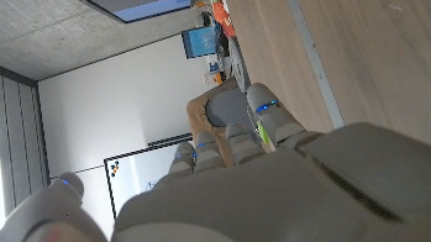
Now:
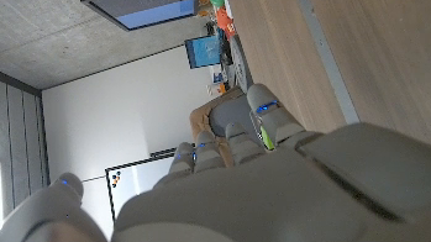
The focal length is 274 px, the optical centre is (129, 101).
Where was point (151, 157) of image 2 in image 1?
[148, 147]
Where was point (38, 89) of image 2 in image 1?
[34, 80]
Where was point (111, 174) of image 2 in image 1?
[110, 164]
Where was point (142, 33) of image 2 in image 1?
[138, 24]
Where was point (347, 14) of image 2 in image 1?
[346, 60]
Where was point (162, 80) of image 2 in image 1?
[158, 70]
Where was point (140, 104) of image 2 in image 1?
[136, 94]
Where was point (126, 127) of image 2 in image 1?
[123, 117]
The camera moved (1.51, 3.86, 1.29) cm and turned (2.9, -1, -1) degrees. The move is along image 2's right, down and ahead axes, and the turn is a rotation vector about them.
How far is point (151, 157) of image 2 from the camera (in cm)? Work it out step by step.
Same point in image 1: (148, 147)
Lens distortion: small, but non-square pixels can throw off triangulation
Depth: about 198.5 cm
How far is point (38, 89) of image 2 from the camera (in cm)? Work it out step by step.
Same point in image 1: (34, 80)
Lens distortion: small
Without the rotation = (34, 80) rotated by (-2.9, 1, 1) degrees = (40, 92)
Shift in y = 92 - 89 = 3 px, too small to triangulate
Depth: about 267.8 cm
